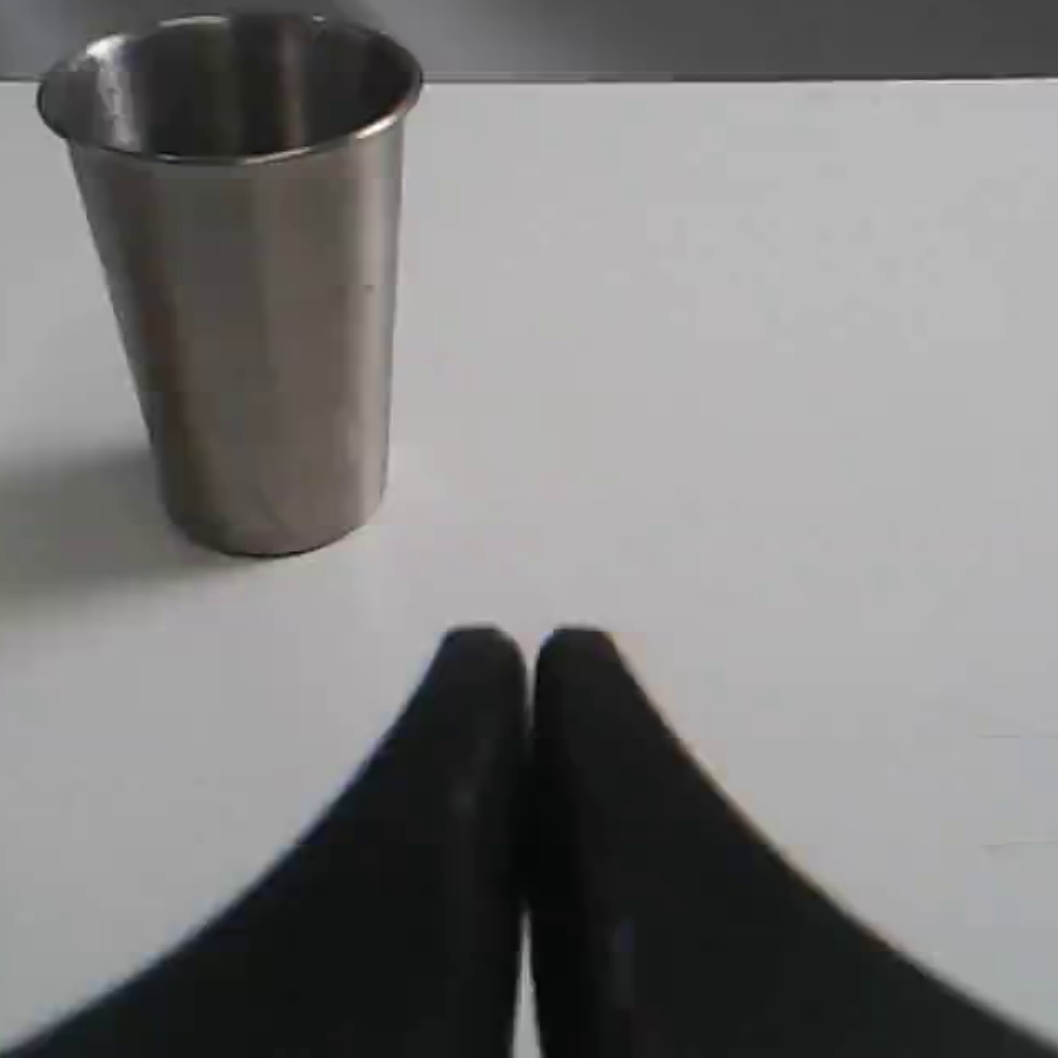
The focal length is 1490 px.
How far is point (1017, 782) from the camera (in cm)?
34.8
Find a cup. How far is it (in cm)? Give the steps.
Location: (220, 114)
Edge pixels: (188, 536), (237, 15)
Apparent size = √((237 - 188)² + (536 - 15)²) = 523 px
Real size ≈ 13.9 cm
Distance = focal length · real size / apparent size = 1490 · 13.9 / 523 = 39.6 cm
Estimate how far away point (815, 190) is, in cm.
60.7
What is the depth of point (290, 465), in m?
0.385
